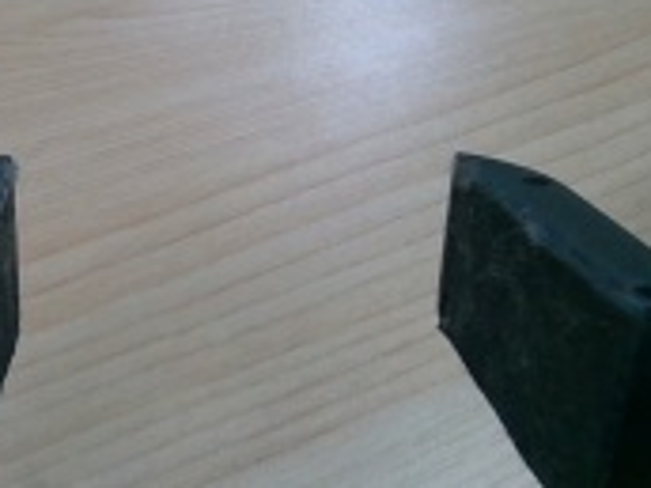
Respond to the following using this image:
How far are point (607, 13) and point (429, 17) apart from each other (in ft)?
0.185

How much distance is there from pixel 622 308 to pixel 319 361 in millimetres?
119

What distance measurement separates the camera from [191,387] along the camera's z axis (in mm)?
182

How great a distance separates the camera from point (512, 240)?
0.092m

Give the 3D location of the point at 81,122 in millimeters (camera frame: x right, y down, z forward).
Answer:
(-74, -37, 239)

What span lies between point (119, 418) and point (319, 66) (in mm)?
136

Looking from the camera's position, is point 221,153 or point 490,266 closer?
point 490,266

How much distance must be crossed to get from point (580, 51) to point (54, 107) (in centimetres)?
16.5

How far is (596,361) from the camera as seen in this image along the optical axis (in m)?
0.081

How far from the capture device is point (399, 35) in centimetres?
27.6

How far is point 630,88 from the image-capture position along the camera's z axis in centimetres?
26.2

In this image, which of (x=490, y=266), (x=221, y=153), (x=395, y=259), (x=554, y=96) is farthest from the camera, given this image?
(x=554, y=96)

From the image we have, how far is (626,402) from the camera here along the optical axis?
0.078 meters

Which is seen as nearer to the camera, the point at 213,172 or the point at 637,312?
the point at 637,312

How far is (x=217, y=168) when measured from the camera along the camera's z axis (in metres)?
0.229

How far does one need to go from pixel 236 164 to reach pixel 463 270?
5.40 inches

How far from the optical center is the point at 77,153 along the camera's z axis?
0.756 feet

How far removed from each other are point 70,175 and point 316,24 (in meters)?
0.104

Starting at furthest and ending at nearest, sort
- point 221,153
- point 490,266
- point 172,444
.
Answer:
point 221,153 → point 172,444 → point 490,266

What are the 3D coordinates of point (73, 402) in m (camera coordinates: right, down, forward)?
(-0.055, 0.035, 0.177)

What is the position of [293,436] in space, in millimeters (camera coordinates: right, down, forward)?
(-7, 40, 177)

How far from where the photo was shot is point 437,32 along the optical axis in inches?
10.97
